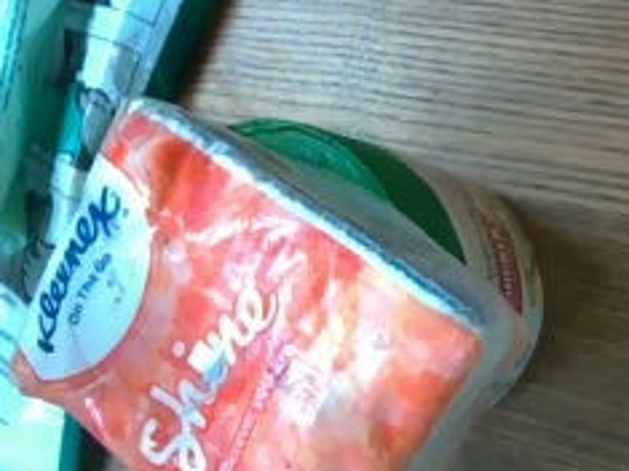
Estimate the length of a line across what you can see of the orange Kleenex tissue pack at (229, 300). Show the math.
Actual size ≈ 7.1 cm
Endpoints: (78, 203), (456, 447)
Size in pixels = √((456 - 78)² + (447 - 203)²) = 450 px
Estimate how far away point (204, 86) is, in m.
0.264
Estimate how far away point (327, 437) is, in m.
0.121
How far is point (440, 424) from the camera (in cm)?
12.0
